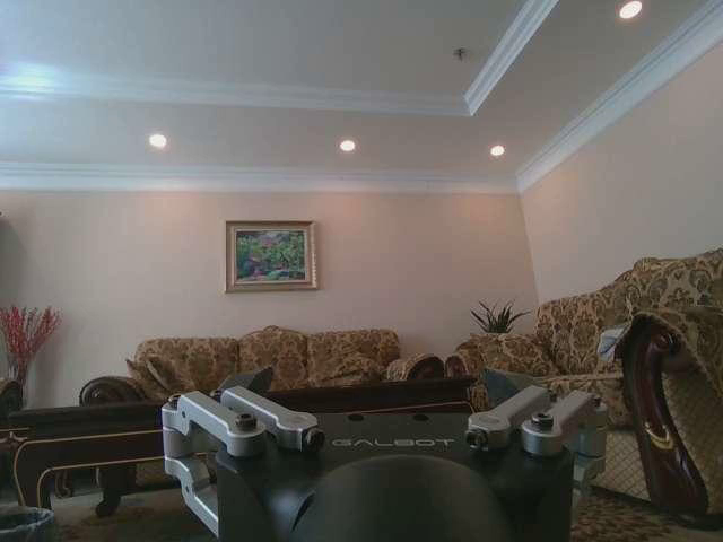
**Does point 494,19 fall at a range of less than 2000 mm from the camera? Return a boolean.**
False

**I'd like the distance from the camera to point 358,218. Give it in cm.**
I'd say 413.4 cm.

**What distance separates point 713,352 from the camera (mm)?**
1246 mm, roughly.

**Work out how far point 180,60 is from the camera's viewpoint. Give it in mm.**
2802 mm, roughly.

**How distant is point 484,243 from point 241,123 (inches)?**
Around 98.1 in.

